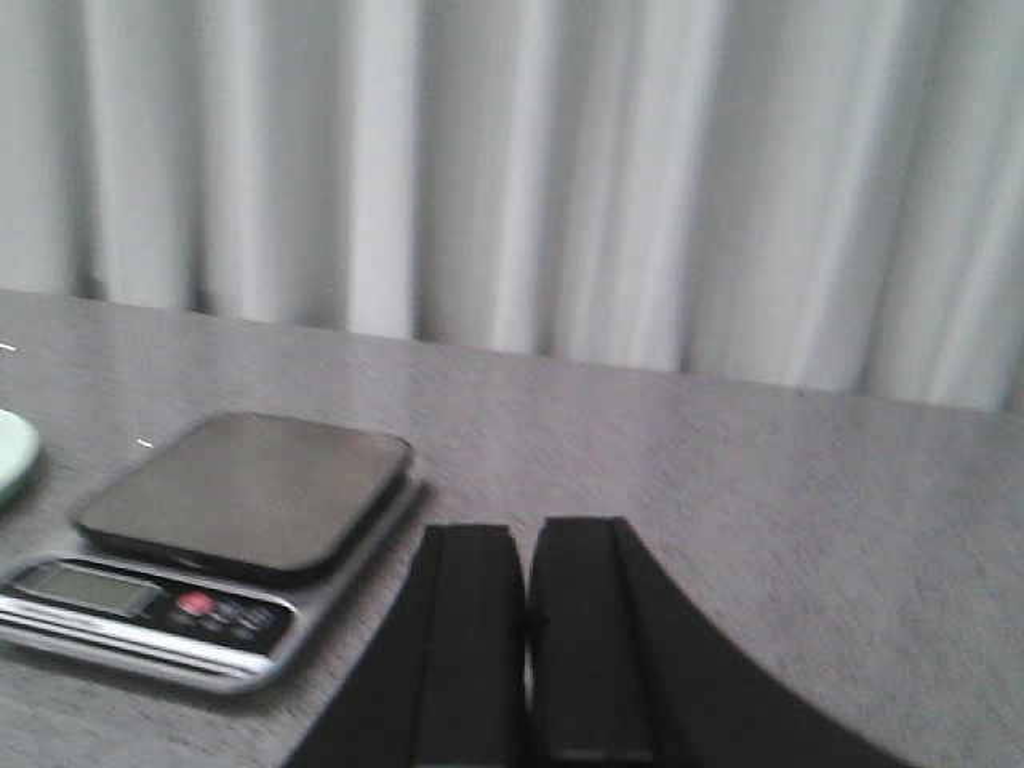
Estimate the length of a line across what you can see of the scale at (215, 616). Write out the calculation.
Physical span ≈ 19.5 cm
Edge pixels: (96, 661), (369, 434)
Span in pixels = √((369 - 96)² + (661 - 434)²) = 355 px
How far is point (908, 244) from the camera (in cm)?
68.4
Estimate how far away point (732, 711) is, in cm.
6.8
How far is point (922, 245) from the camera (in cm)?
68.0
